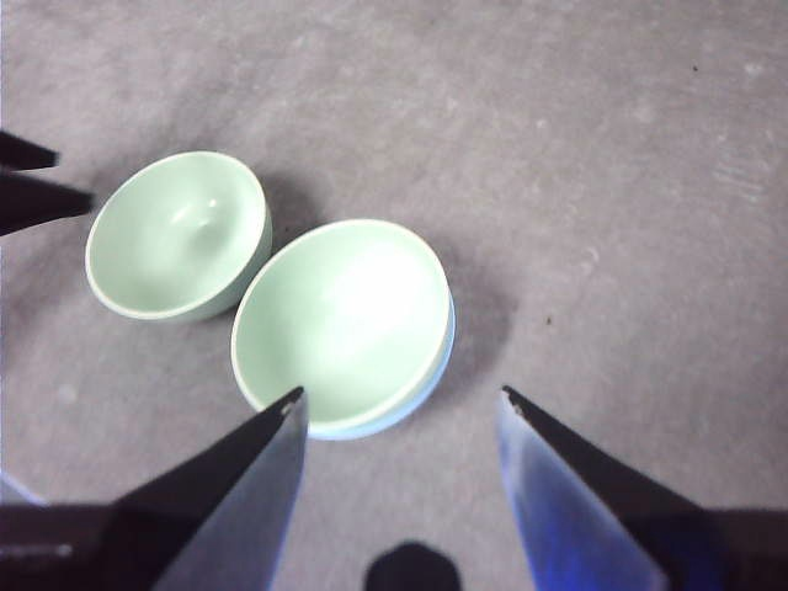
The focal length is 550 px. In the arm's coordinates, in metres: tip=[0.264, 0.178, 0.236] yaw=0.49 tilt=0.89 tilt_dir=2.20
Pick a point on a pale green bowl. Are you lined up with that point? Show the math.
Pale green bowl: pixel (179, 240)
Spot straight below the gripper: (463, 521)
Gap right in the image ≈ -0.218 m
Gap up in the image ≈ 0.214 m
Image right, in the arm's axes = (cos(yaw), sin(yaw)) = (cos(0.49), sin(0.49)) = (0.882, 0.471)
Image up, in the arm's axes = (-sin(yaw), cos(yaw)) = (-0.471, 0.882)
Move = gap right × image right + gap up × image up = -0.218 × (0.882, 0.471) + 0.214 × (-0.471, 0.882) = (-0.293, 0.086) m
New position = tip + move = (0.264, 0.178) + (-0.293, 0.086) = (-0.029, 0.264) m
Length of the move = √((-0.293)² + 0.086²) = 0.305 m
Lined up (within 0.02 m)? 0.305 ≥ 0.02, so no
